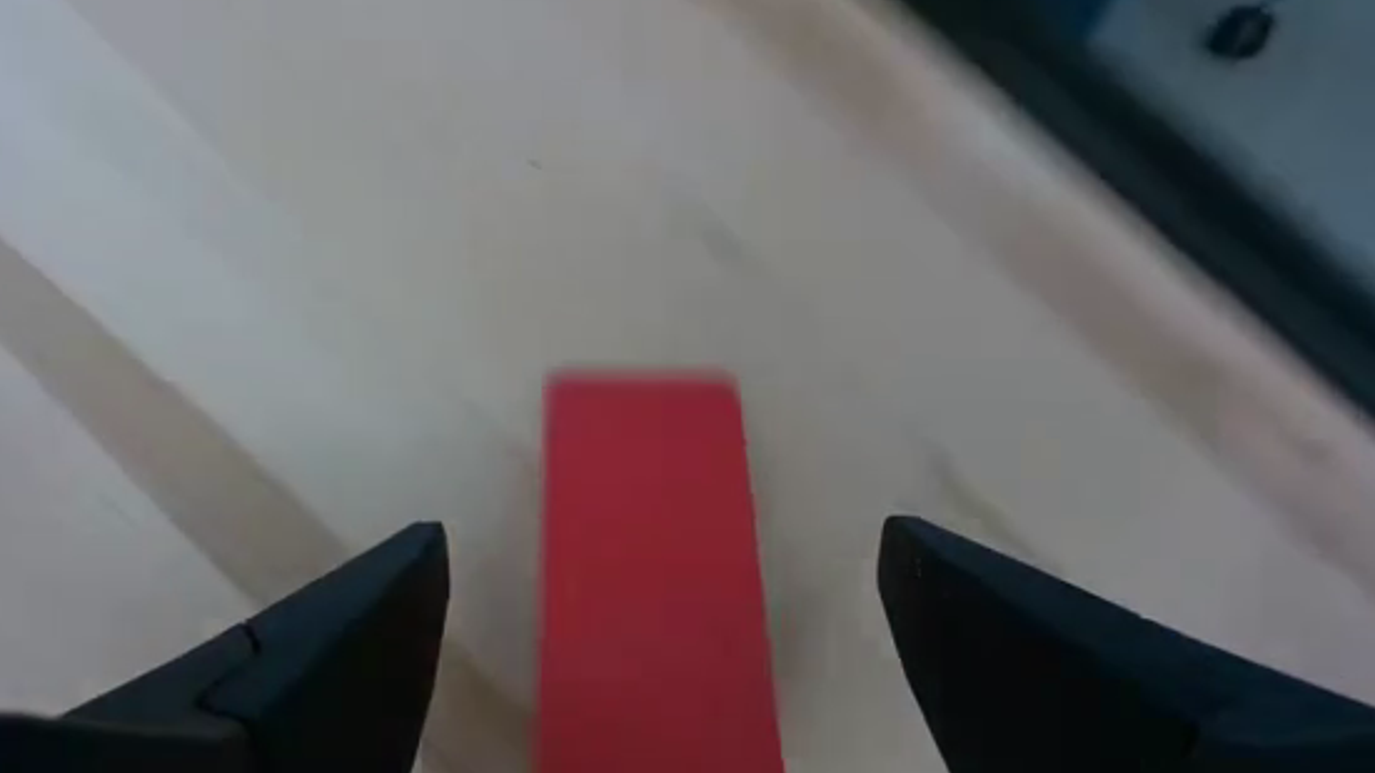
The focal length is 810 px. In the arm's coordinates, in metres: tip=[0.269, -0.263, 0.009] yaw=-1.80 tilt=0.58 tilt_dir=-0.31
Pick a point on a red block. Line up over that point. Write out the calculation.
Red block: pixel (662, 771)
Going straight down, the gripper lands at: (664, 558)
Gap right in the image ≈ -0.001 m
Gap up in the image ≈ -0.026 m
Image right, in the arm's axes = (cos(yaw), sin(yaw)) = (cos(-1.80), sin(-1.80)) = (-0.227, -0.974)
Image up, in the arm's axes = (-sin(yaw), cos(yaw)) = (0.974, -0.227)
Move = gap right * image right + gap up * image up = -0.001 * (-0.227, -0.974) + (-0.026) * (0.974, -0.227) = (-0.025, 0.007) m
Target = tip + move = (0.269, -0.263) + (-0.025, 0.007) = (0.244, -0.256) m
Length of the move = sqrt((-0.025)^2 + 0.007^2) = 0.026 m
Already lined up (within 0.02 m)? 0.026 >= 0.02, so no
